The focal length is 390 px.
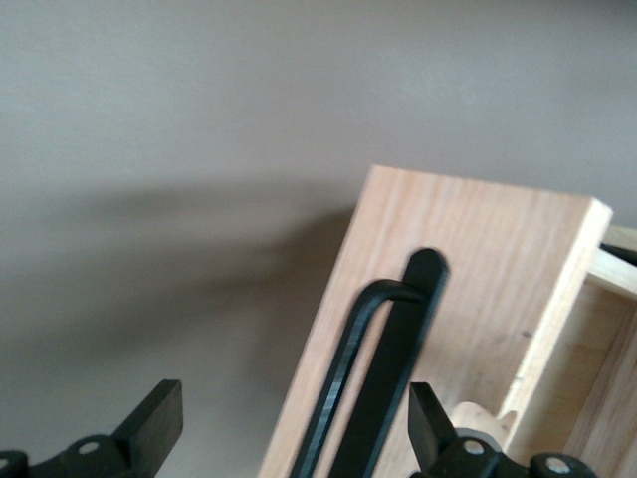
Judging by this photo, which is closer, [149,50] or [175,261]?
[149,50]

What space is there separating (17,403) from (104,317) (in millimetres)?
105

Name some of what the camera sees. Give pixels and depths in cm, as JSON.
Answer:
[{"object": "handle bar", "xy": [332, 394], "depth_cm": 16.5}]

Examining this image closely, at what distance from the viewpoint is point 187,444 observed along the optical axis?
447mm

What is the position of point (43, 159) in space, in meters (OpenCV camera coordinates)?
(-0.232, -0.071, 0.321)

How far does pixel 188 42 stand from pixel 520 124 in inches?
18.19

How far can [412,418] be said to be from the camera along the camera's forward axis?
0.139 metres

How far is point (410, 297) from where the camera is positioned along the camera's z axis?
174 mm

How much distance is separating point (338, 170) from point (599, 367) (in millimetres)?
318

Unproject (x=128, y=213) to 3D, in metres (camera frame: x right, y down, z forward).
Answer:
(-0.180, -0.029, 0.360)

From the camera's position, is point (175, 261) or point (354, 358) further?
point (175, 261)

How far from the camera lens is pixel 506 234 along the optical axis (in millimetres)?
165

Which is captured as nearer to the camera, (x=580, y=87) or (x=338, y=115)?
(x=338, y=115)

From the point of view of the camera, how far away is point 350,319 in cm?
16.9

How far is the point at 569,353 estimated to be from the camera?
0.326m

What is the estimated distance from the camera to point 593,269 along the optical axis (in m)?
0.183

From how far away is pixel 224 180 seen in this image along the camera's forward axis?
15.46 inches

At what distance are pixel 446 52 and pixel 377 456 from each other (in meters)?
0.466
